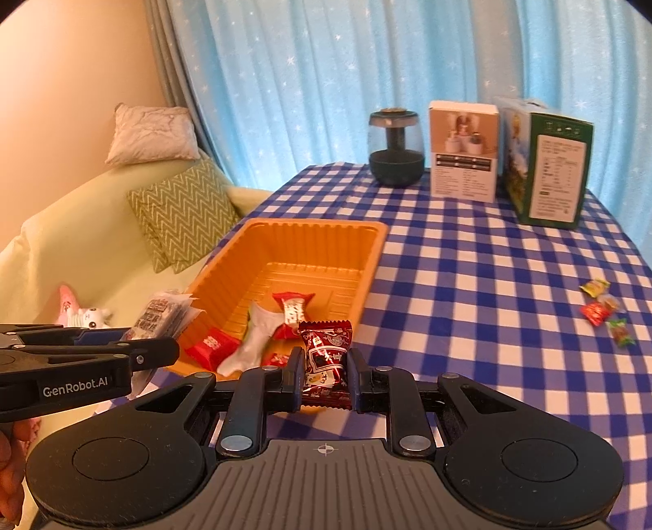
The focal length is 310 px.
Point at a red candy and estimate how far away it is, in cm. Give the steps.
Location: (293, 304)
Endpoints: (293, 292), (293, 338)
Size in the image = 338 - 292 = 46 px
Real size ≈ 5.4 cm
Distance = focal length * real size / size in the image = 310 * 5.4 / 46 = 36.4 cm
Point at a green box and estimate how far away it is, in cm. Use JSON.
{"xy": [544, 146], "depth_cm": 35.5}
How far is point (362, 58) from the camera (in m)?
0.73
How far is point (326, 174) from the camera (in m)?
0.76
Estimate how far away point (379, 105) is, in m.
0.80
